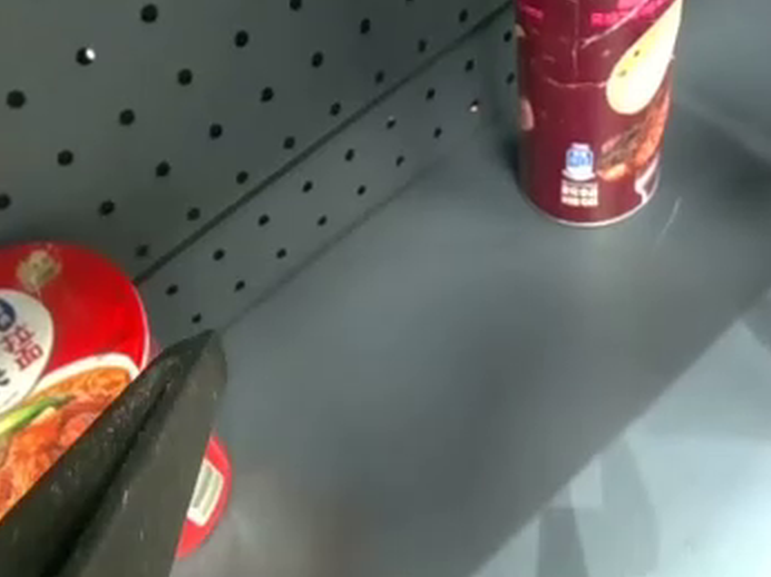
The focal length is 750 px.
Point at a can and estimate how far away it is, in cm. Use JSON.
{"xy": [596, 34], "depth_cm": 25.2}
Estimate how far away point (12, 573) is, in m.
0.077
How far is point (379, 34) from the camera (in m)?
0.298
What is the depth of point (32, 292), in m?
0.233
